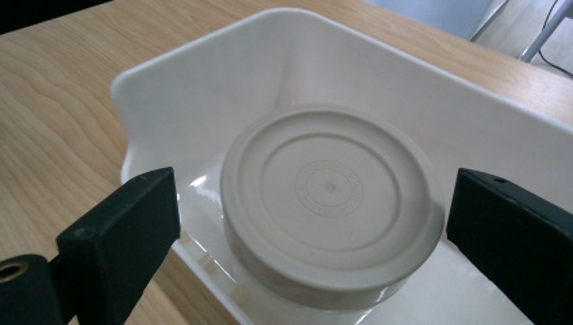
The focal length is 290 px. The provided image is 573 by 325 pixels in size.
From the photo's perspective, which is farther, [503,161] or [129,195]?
[503,161]

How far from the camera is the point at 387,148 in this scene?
0.387ft

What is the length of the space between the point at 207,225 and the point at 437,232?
0.445ft

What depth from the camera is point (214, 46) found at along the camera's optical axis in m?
0.166

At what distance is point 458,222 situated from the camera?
0.289ft

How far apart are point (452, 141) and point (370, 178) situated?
0.254ft

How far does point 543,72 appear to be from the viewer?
12.55 inches

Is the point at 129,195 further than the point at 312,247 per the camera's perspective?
No

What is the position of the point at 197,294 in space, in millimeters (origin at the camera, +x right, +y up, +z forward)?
(-49, -73, 162)

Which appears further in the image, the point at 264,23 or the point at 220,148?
the point at 220,148

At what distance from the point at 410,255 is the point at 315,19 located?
15.4 centimetres

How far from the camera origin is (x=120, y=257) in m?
0.064

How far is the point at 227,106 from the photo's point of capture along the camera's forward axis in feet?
0.644

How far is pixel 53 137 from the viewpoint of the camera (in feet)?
0.756

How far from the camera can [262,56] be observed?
0.646ft

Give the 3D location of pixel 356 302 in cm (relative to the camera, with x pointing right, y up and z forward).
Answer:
(2.1, -4.2, 8.7)

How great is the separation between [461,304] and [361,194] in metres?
0.111

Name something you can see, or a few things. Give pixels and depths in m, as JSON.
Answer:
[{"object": "ridged disc", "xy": [327, 190], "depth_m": 0.109}]
